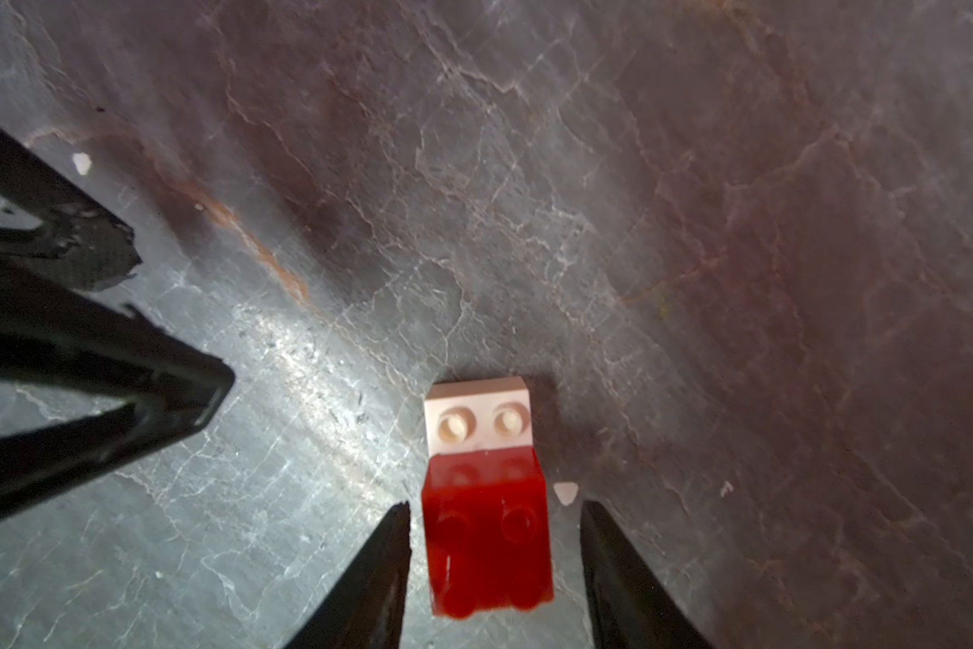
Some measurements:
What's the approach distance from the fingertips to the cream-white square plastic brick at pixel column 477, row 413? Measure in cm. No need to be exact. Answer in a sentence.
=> Only counting the approach direction, the cream-white square plastic brick at pixel column 477, row 413 is forward of the fingertip plane by 2 cm.
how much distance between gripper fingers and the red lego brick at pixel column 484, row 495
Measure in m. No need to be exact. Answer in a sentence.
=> Measured at the fingertips, my distance to the red lego brick at pixel column 484, row 495 is 0.01 m.
